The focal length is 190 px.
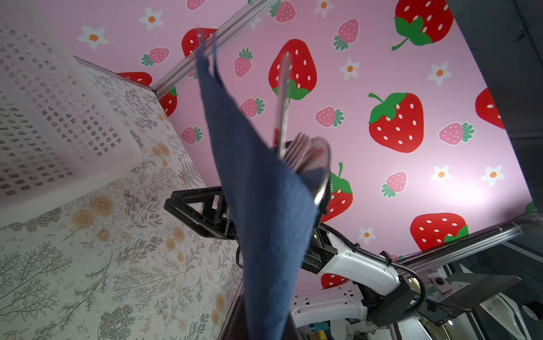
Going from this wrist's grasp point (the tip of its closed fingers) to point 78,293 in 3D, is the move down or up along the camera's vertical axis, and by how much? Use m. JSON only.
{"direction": "down", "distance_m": 0.104}

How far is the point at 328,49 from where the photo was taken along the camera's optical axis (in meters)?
0.636

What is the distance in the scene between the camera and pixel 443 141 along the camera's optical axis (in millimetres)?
613

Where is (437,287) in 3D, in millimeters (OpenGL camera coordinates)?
(598, -348, -649)

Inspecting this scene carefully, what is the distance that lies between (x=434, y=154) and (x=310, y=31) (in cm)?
56.1

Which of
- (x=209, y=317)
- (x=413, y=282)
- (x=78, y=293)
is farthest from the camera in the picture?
(x=209, y=317)

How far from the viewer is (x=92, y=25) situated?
45.0cm

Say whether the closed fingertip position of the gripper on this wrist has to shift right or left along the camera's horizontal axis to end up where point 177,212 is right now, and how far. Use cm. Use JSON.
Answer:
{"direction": "left", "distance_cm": 11.2}

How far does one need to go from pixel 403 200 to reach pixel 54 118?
36.88 inches

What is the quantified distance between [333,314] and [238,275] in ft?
1.061

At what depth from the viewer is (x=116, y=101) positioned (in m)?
0.520

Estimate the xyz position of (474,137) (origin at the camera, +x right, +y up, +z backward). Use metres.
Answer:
(0.664, 0.120, -0.596)

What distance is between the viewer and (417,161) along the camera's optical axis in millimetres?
636

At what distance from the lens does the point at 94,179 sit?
263 millimetres

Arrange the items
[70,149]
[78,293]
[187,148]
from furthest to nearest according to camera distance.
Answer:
1. [187,148]
2. [70,149]
3. [78,293]

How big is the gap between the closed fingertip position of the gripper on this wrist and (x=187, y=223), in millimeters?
184

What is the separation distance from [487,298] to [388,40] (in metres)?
0.726

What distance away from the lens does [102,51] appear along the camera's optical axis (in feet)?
1.685

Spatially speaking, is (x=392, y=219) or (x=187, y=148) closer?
(x=392, y=219)

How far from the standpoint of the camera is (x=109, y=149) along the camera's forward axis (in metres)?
0.348

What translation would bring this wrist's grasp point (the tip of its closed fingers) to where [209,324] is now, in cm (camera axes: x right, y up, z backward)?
(-12.7, -27.0, -35.2)

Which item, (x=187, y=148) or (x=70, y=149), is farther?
(x=187, y=148)

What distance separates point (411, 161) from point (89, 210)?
2.855 ft

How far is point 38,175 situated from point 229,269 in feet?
1.611

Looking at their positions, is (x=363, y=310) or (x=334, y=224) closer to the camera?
(x=363, y=310)

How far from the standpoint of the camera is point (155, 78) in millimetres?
711

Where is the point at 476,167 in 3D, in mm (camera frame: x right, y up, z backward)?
(683, 33, -609)
